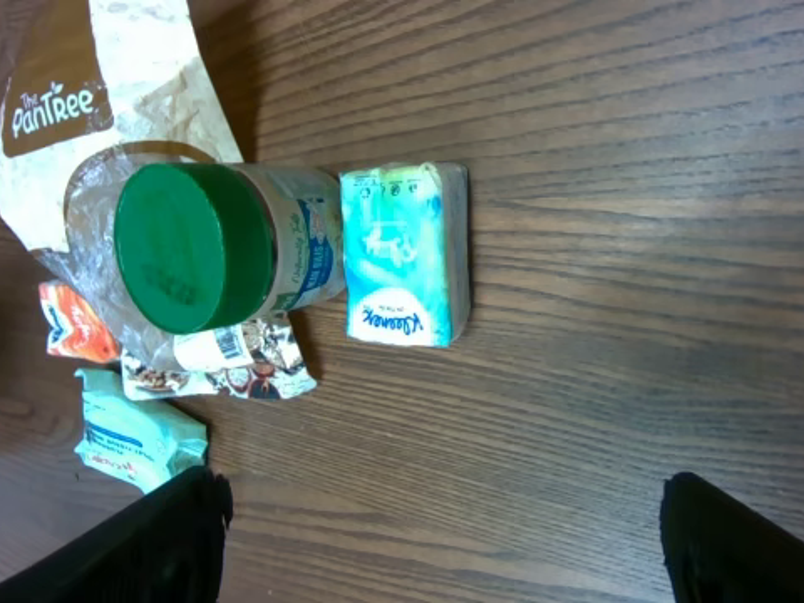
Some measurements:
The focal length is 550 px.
Q: If you had to move the packet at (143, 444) by hand to line it up with the gripper, which sideways direction in the image would you move it?
A) right B) left
A: A
Q: To reach the green cap at (195, 243), which vertical direction in the picture must the packet travel?
A) up B) down
A: A
Q: Up or down in the image: which way must the white barcode label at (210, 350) move to reach the green cap at (195, 243)?
A) down B) up
A: B
Q: Keeping the camera still, which direction would the white barcode label have to move to be centred left-to-right in the image? Choose left or right.
A) left B) right
A: B
Q: i need to know: does the green cap at (195, 243) go farther from the camera or closer to the camera when it's moved to the white barcode label?
A) farther B) closer
A: A
Q: If the packet is the reference, is the green cap at (195, 243) closer to the camera or farther away?
A) farther B) closer
A: B
